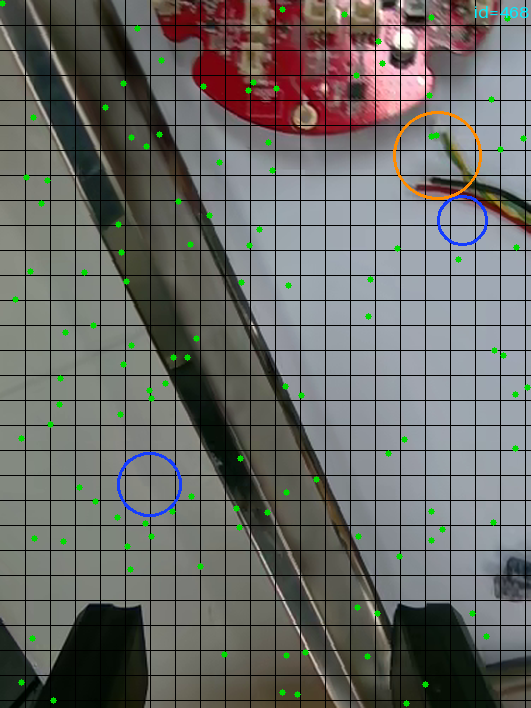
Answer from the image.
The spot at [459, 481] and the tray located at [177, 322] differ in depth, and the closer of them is the tray located at [177, 322].
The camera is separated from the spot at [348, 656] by 19 centimeters.
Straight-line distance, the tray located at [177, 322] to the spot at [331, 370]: 6 centimeters.
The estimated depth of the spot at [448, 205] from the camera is 16 centimeters.
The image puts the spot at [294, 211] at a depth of 17 centimeters.
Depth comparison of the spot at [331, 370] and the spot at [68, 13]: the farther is the spot at [331, 370].
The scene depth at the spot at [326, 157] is 17 centimeters.
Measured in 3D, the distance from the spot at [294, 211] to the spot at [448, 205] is 5 centimeters.
